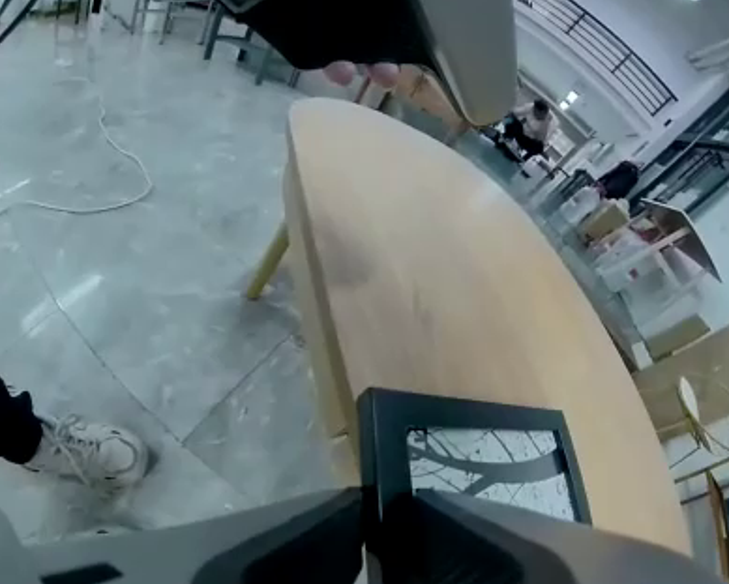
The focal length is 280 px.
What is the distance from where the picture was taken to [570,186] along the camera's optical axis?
5472mm

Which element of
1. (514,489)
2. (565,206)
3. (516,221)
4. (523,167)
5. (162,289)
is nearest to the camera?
(514,489)

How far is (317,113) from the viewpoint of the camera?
356 mm

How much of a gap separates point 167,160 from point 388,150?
0.95 m

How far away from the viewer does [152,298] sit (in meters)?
0.58

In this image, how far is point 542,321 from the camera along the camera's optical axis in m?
0.28

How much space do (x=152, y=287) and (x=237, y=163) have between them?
0.66 metres

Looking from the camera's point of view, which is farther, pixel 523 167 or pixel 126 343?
pixel 523 167

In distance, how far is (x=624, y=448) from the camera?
0.692 feet

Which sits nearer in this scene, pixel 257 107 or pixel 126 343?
pixel 126 343

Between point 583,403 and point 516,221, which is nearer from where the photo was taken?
point 583,403

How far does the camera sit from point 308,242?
7.48 inches

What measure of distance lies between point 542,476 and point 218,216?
3.164 feet

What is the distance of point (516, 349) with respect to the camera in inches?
8.41

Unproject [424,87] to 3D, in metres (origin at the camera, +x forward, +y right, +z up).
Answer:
(1.380, 0.296, 1.109)

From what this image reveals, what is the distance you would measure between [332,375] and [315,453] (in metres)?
0.49

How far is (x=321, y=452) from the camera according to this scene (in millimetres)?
531

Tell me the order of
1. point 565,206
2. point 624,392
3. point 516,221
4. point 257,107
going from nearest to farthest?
point 624,392, point 516,221, point 257,107, point 565,206

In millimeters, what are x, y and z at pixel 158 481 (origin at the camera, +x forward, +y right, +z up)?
(370, -378, -316)

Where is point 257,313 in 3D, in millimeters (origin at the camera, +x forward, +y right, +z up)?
(684, -265, -48)

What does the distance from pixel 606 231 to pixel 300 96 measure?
3073mm

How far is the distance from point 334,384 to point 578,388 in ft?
0.83

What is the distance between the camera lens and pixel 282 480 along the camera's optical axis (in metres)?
0.46
